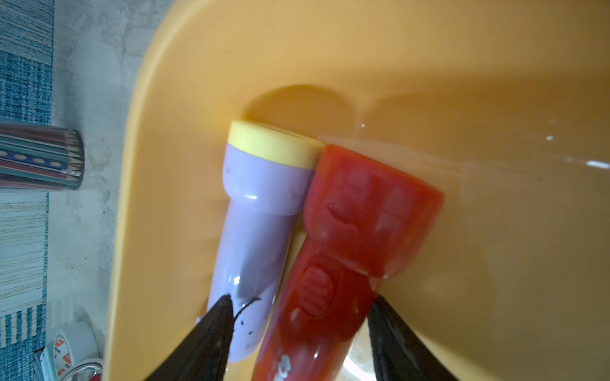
With depth held fixed, what translation aligns the gripper with the red plastic flashlight? Roughly is fine. Answer in a sentence. The end effector points straight at the red plastic flashlight after shifting 2 cm right and 5 cm up.
